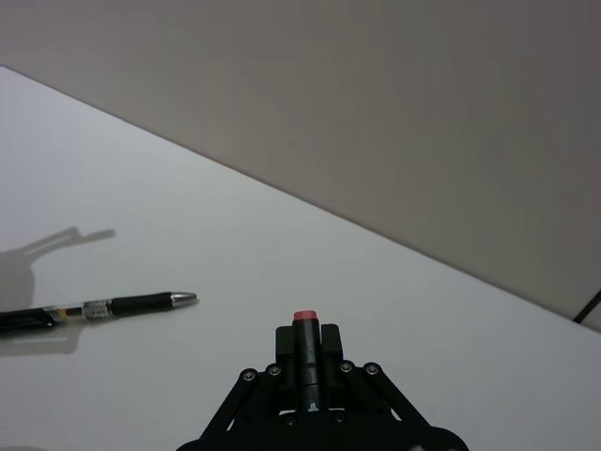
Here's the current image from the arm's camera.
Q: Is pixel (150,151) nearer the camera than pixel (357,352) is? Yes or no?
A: No
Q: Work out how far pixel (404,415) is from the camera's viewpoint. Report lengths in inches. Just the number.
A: 4.8
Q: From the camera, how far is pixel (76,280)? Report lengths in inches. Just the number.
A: 10.7
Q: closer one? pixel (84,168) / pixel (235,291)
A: pixel (235,291)
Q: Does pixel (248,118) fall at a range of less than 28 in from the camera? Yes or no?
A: Yes
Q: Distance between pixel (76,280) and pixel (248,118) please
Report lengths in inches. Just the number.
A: 7.7
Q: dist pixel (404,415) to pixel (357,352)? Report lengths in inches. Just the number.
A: 4.7
